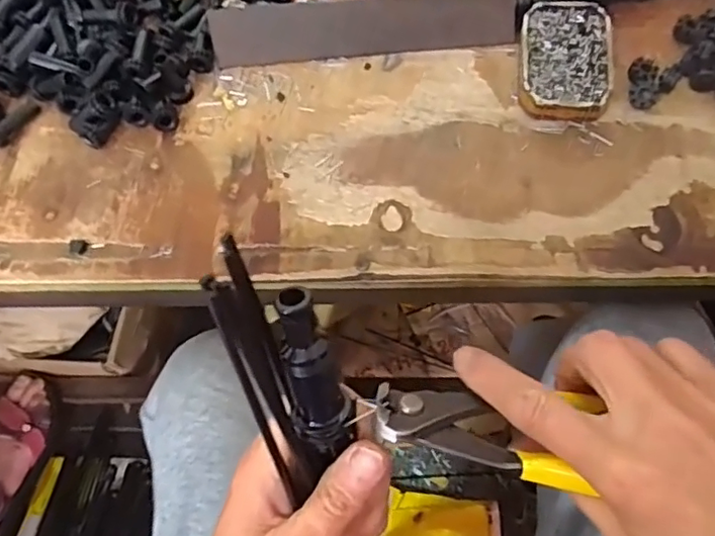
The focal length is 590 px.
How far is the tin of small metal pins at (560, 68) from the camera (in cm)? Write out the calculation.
Edge pixels: (565, 0), (565, 120)
Actual size ≈ 8.4 cm
Size in pixels = 120 - 0 = 120 px
Distance from the camera = focal length · actual size / size in pixels = 590 · 8.4 / 120 = 41.3 cm
